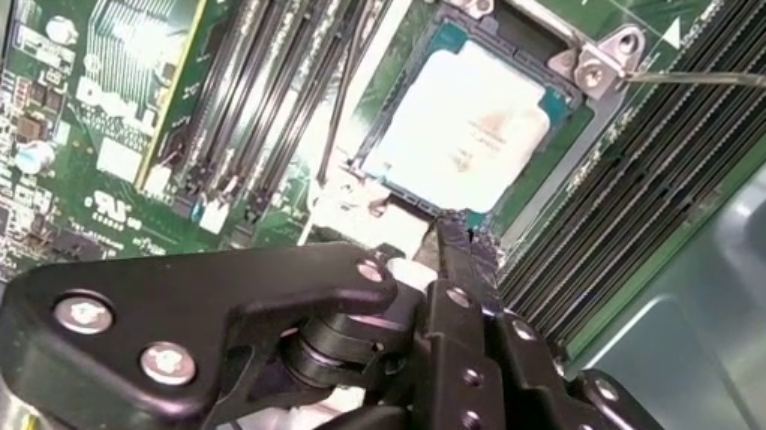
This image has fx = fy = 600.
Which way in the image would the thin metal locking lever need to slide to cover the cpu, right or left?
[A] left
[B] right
[A]
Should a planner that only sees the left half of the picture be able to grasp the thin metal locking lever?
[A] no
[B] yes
[A]
